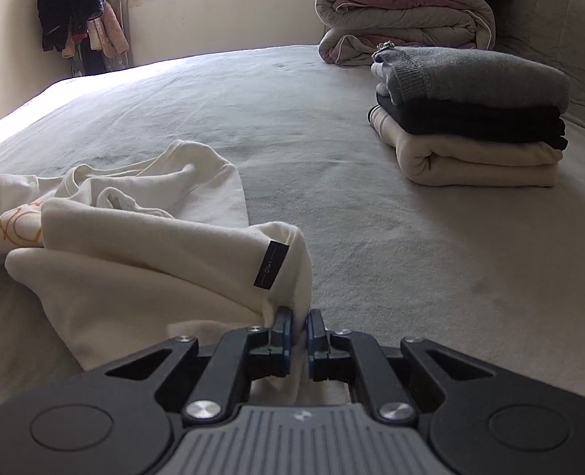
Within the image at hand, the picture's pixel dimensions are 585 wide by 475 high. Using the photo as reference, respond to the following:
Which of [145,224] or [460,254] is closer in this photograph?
[145,224]

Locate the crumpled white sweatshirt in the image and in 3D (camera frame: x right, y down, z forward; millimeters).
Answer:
(156, 261), at (-63, 11, 143)

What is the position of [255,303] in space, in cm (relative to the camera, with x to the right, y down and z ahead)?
(-1.7, 3.0, 14.9)

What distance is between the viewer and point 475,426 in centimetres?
4.7

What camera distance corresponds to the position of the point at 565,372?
128 mm

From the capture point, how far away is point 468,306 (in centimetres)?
18.0

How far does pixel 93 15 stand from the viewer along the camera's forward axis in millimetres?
1582

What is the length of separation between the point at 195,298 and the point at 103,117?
25.63 inches

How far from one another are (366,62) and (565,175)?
0.635 metres

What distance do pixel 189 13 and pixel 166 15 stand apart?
0.616 ft

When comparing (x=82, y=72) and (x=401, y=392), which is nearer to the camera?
(x=401, y=392)

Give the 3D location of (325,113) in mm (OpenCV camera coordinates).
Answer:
(48, -182, 460)

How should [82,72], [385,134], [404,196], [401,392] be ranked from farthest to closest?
[82,72] → [385,134] → [404,196] → [401,392]

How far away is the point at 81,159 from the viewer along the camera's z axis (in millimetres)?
410

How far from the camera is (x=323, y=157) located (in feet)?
1.124

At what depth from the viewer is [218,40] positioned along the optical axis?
207.5 cm

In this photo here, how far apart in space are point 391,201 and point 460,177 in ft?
0.264

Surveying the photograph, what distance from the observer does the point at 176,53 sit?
2121mm
